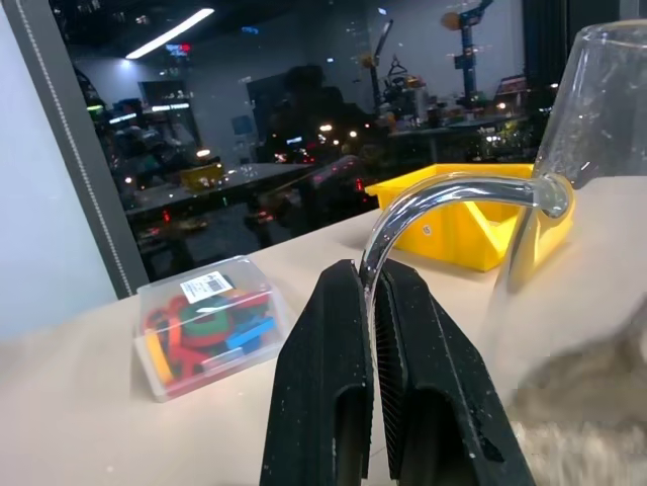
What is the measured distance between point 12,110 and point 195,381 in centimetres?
52.4

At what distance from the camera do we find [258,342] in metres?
0.286

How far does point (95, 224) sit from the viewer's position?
0.602 meters

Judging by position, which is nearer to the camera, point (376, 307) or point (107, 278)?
point (376, 307)

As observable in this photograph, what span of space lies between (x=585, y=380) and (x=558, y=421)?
0.71 inches

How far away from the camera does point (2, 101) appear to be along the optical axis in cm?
54.0

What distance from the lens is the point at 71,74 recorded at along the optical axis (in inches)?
22.95

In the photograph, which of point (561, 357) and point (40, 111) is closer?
point (561, 357)

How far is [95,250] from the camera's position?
60.9 centimetres

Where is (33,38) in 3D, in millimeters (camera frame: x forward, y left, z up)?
(557, 410, 293)

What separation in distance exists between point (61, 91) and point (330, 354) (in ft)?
2.261

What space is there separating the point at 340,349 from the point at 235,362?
0.232m

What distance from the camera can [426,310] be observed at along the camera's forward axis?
73 mm

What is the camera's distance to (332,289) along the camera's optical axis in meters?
0.079

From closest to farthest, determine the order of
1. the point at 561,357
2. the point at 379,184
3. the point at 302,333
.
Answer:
the point at 302,333 → the point at 561,357 → the point at 379,184

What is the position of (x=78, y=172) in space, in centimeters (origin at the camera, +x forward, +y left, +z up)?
(58.9, 36.6, 10.9)

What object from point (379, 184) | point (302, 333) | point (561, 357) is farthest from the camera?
point (379, 184)

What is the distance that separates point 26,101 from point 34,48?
0.078 metres

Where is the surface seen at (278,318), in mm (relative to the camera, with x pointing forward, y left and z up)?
(295, 34, -53)

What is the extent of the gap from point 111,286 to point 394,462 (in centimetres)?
65.3

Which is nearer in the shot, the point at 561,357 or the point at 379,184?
the point at 561,357

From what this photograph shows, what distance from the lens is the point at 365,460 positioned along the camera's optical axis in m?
0.064

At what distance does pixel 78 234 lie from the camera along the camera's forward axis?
597mm
